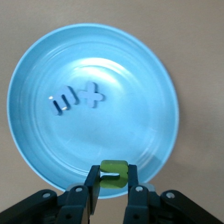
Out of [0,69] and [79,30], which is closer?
[79,30]

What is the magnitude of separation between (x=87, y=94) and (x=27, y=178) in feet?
0.517

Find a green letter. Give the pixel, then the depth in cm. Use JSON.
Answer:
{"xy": [114, 172], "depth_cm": 15.1}

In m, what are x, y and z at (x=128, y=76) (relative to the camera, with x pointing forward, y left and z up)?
(0.205, -0.018, 0.040)

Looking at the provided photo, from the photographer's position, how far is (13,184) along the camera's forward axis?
10.79 inches

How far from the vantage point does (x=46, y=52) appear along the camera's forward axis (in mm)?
212

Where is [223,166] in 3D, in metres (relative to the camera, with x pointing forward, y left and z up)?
(0.208, -0.135, -0.066)

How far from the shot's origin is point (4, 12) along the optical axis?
0.232 metres

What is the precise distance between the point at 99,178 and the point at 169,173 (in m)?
0.110

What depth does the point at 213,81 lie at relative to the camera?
0.195 meters

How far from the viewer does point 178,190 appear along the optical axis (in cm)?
22.4

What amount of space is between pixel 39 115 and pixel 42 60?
0.222ft

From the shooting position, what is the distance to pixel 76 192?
11.6 cm

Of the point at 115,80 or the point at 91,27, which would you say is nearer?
the point at 91,27

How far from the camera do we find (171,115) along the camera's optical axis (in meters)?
0.189

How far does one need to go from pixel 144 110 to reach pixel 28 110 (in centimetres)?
14.5

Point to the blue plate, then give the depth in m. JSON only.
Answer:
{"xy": [128, 70], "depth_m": 0.203}

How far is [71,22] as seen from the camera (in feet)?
0.711

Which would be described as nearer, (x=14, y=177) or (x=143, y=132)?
(x=143, y=132)
